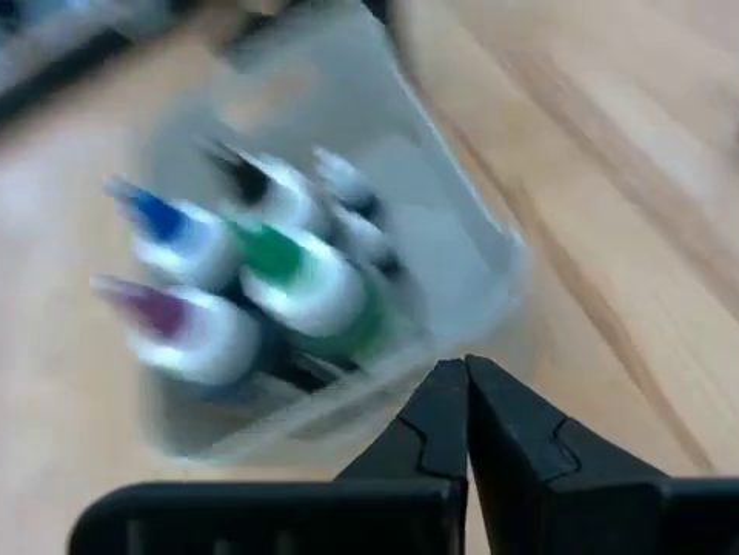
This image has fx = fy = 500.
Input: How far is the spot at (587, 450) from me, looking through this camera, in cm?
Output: 6.2 cm.
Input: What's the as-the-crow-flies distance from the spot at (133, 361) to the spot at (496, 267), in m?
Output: 0.222 m.
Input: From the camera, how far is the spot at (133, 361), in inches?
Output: 12.2 in.
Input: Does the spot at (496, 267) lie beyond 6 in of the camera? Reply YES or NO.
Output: YES.
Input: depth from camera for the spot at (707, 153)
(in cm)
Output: 22.7 cm.
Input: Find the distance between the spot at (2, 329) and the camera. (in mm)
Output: 380 mm.
